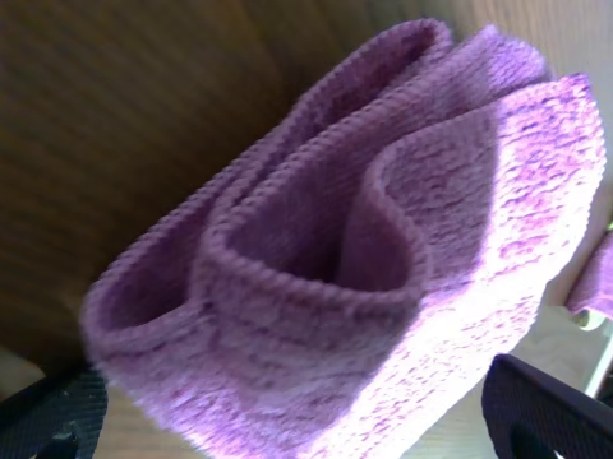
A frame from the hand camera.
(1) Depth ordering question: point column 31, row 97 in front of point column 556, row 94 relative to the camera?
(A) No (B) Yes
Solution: B
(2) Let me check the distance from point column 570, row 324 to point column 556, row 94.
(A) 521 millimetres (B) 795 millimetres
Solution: A
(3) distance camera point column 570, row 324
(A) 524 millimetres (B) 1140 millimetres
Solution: A
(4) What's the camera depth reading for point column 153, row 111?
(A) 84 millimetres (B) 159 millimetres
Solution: A
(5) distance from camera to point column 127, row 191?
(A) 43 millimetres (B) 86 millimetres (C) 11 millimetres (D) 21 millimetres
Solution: B
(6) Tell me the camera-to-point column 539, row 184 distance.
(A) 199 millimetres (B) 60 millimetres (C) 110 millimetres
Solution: C
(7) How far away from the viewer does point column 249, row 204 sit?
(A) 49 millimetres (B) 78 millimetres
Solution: B
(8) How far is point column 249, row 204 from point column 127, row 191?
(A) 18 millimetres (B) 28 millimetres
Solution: B
